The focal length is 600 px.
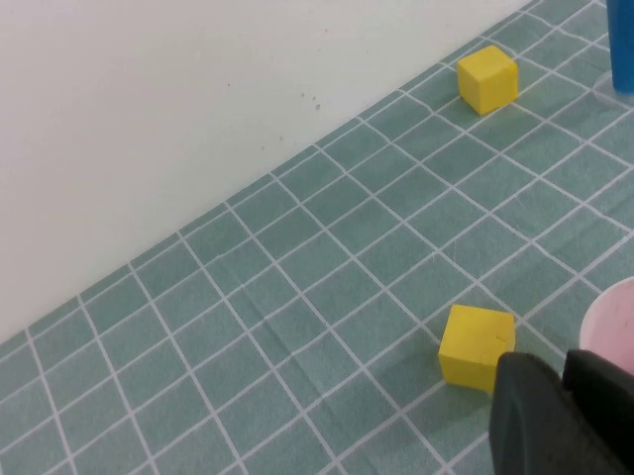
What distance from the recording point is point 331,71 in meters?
0.521

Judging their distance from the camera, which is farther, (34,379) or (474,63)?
(474,63)

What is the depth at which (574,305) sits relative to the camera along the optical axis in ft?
1.235

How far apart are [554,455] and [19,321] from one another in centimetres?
49.3

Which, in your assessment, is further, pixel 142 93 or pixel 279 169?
pixel 279 169

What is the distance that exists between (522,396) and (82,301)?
18.24 inches

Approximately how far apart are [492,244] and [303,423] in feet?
0.585

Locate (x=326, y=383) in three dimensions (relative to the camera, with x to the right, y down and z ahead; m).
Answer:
(0.005, 0.090, 0.388)

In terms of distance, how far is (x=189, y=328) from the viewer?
0.450m

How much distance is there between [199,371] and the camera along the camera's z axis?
16.61 inches

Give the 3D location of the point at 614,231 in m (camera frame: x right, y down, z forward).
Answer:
(0.197, -0.008, 0.405)

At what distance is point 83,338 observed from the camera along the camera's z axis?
1.547 feet

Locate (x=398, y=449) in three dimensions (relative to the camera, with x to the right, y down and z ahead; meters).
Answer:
(0.046, 0.118, 0.347)

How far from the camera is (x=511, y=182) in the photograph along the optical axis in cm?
45.7

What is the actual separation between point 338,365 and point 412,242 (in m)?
0.110

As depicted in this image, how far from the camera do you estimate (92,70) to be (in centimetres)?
41.0

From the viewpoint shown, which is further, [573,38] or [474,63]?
[573,38]

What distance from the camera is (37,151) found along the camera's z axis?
0.421 m

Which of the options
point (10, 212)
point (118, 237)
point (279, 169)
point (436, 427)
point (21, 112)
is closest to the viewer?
point (436, 427)

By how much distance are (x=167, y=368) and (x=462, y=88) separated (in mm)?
337

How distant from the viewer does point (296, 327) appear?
1.388ft

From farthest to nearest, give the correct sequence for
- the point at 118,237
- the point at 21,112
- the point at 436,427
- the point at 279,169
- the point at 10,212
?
1. the point at 279,169
2. the point at 118,237
3. the point at 10,212
4. the point at 21,112
5. the point at 436,427

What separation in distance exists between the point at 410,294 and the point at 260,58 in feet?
0.721
